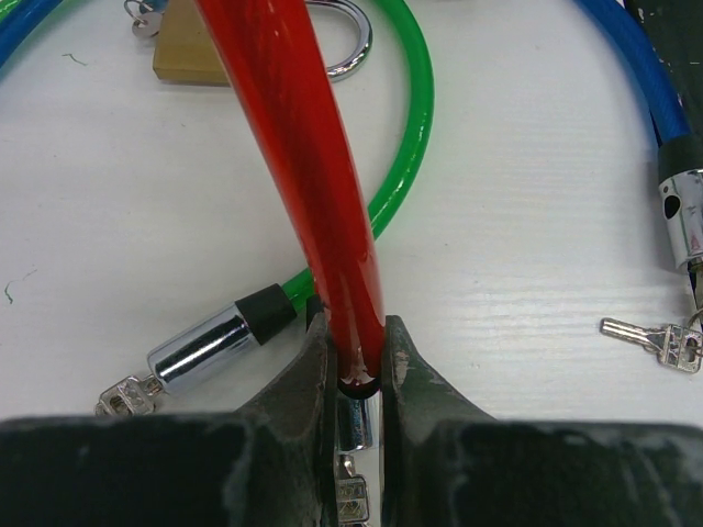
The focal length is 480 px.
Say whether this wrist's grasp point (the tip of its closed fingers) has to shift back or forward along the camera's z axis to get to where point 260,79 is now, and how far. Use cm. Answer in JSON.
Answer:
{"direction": "back", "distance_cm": 8.4}

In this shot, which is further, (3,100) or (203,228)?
(3,100)

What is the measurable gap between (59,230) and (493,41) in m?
0.244

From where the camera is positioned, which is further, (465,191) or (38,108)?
(38,108)

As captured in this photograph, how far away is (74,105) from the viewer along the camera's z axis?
0.853ft

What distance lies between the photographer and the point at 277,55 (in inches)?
2.48

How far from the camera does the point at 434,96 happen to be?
237 mm

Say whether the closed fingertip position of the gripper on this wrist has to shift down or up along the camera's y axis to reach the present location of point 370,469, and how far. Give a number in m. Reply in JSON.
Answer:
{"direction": "down", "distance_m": 0.061}

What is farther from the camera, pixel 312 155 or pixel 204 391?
pixel 204 391

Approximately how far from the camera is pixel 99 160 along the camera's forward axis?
246 mm

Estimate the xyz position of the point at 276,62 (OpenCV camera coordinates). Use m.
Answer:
(-0.010, -0.027, 0.064)

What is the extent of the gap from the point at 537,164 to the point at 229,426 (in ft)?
0.732

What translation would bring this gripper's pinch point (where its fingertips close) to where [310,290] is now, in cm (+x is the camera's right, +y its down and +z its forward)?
(-2.2, -0.8, 5.7)

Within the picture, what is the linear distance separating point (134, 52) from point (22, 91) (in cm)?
6.4

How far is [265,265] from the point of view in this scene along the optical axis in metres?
0.219

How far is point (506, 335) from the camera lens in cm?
19.9

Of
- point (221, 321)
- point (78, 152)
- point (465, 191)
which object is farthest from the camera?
point (78, 152)

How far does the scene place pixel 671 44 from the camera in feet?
0.803

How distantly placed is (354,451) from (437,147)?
5.76 inches

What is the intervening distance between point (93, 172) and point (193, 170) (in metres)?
0.052

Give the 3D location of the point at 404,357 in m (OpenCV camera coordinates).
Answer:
(0.012, 0.021, 0.105)

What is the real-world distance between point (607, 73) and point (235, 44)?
24.6cm

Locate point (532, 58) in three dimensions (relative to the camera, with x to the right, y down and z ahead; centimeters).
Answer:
(9.7, -11.0, 25.0)

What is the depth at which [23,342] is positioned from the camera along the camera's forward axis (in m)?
0.215

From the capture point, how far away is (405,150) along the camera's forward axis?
0.226 m

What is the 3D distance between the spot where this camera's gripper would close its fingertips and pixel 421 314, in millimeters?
62

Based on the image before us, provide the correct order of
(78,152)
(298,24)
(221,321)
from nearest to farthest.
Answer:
1. (298,24)
2. (221,321)
3. (78,152)
